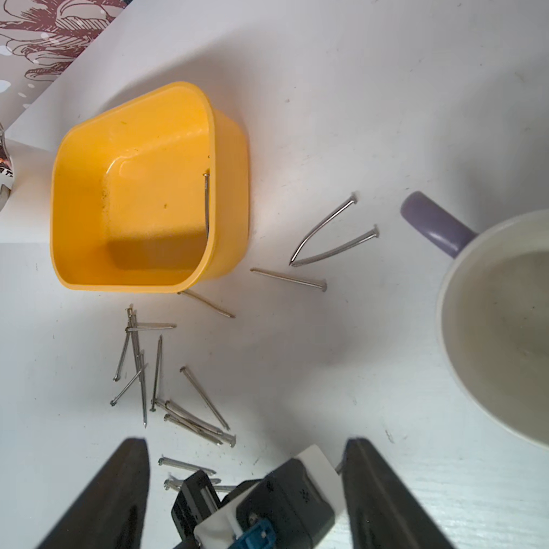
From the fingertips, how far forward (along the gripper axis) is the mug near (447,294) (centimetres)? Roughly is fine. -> About 7 centimetres.
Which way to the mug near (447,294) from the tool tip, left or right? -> Right.
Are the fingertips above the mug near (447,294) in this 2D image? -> No.
